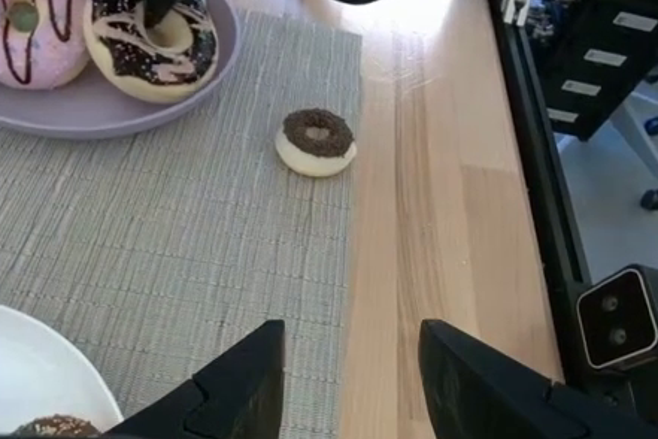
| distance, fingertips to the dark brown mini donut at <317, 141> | 8.2 inches |
